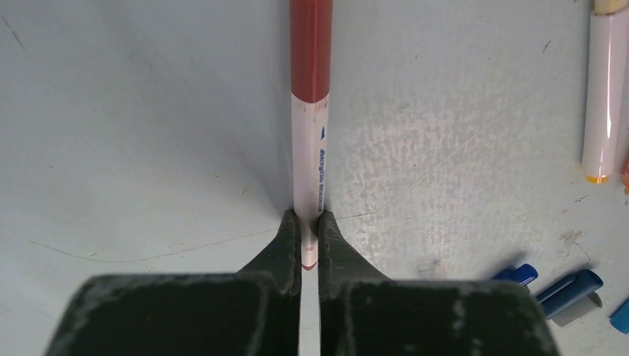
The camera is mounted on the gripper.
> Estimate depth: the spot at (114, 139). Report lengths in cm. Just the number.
12.2
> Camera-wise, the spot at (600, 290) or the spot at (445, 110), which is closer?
spot at (445, 110)
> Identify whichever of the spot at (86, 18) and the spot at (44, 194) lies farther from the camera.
spot at (44, 194)
